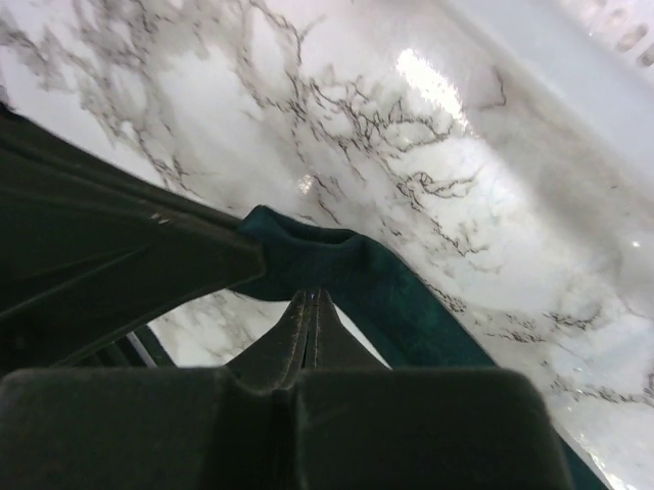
From point 153,74, how far is point 93,109? I need it in centimeters. A rough figure will do. Number only. 6
quick check: point 153,74 or point 394,351 closer to cam? point 394,351
how far away is point 377,258 from the camera in this shot
I need it in centimeters. A rough figure will do. Number only. 20
Report the depth value at point 364,313. I need it in centimeters. A rough figure will do. Number only. 19
Estimate the camera's range to point 559,188. I need it in centimeters. A rough figure will do. Number only. 17
